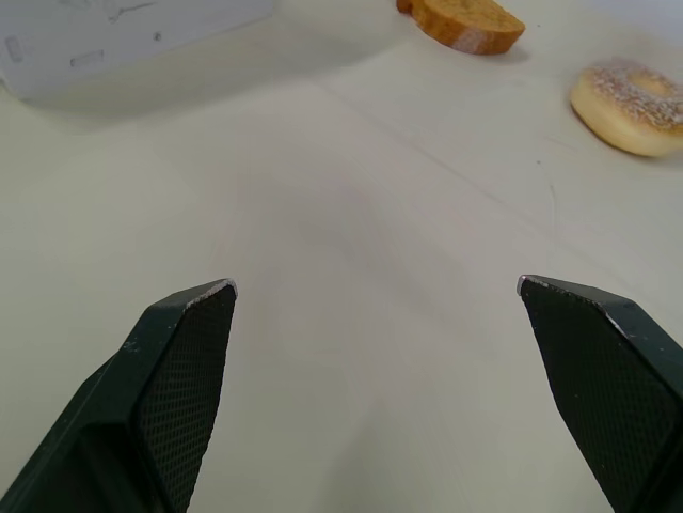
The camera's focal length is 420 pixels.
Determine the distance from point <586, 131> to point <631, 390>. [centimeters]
30.0 centimeters
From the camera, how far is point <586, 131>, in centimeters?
30.8 centimeters
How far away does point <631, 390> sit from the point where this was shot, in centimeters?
6.4 centimeters
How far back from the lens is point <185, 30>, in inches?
10.6 inches
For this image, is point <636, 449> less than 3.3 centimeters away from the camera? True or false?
false
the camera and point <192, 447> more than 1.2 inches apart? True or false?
true
